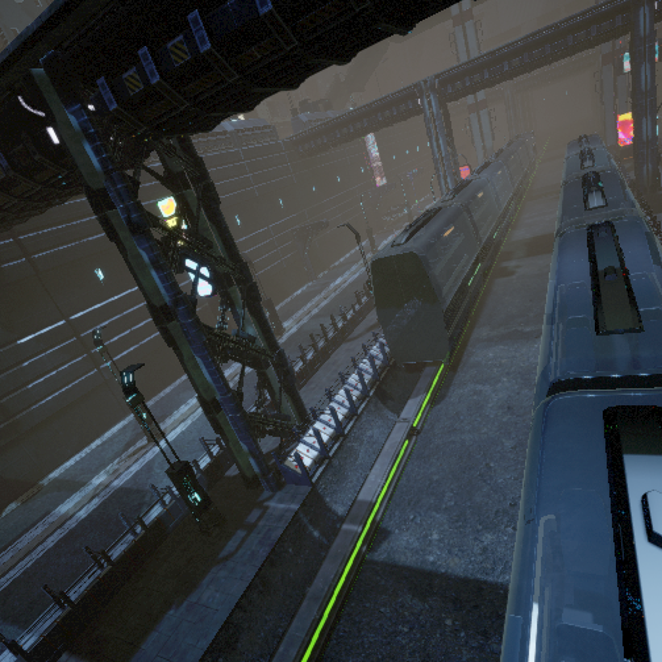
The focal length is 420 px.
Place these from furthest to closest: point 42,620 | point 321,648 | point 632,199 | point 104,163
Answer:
point 632,199
point 42,620
point 104,163
point 321,648

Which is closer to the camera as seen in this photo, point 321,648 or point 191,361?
point 321,648

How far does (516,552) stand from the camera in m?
9.62

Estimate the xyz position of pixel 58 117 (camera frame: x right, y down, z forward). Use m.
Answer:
(-5.95, -4.64, 9.99)

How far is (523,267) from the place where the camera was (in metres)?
27.5

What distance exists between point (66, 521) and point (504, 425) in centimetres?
1642

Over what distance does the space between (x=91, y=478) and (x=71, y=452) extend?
3.78 m

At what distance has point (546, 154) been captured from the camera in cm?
7774

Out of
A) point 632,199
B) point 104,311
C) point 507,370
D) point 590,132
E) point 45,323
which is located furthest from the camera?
point 590,132

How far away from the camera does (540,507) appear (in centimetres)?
639

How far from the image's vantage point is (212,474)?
14692mm

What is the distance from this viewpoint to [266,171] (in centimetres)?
3631

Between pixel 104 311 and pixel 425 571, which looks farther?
pixel 104 311

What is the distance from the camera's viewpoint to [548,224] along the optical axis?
35072 millimetres

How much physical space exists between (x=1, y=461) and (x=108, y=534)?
8.37m

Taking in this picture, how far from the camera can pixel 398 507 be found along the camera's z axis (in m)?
12.2

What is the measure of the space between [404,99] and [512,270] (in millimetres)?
16558

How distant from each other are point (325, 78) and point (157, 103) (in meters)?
83.0

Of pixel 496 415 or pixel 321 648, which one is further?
pixel 496 415

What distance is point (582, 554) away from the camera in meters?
4.54

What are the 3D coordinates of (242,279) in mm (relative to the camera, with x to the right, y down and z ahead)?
(-2646, -1511, 13138)

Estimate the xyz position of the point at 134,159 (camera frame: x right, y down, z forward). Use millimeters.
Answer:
(-5128, -4454, 11778)

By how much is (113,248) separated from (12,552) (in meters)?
15.6
